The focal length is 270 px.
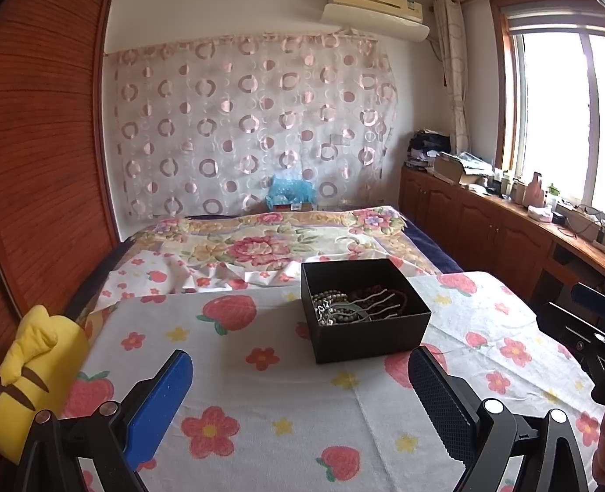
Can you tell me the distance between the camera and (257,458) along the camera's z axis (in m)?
0.169

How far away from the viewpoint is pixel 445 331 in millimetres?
311

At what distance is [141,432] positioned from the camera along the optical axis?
5.5cm

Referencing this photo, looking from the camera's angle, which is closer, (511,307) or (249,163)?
(511,307)

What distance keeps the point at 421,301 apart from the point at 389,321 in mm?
58

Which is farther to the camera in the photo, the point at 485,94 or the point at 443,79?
the point at 443,79

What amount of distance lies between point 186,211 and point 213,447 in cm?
211.2

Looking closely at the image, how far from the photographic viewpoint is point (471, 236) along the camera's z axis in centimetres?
147.5

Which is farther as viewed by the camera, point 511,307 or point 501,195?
point 501,195

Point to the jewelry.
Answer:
(356, 305)

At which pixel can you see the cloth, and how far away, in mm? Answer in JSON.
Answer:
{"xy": [284, 415], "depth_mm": 211}

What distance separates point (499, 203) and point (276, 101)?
1677 millimetres

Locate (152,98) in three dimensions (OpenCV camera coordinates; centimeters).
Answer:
(-113.3, -116.6, 162.0)

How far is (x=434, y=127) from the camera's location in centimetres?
209.1

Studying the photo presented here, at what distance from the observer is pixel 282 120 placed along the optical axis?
1925 millimetres

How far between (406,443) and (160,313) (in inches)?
13.74

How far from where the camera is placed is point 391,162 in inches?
86.07

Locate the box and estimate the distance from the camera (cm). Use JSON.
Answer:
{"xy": [372, 336], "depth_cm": 26.1}

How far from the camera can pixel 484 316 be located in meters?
0.334

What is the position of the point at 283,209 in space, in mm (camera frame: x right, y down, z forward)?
(-135, -266, 1932)
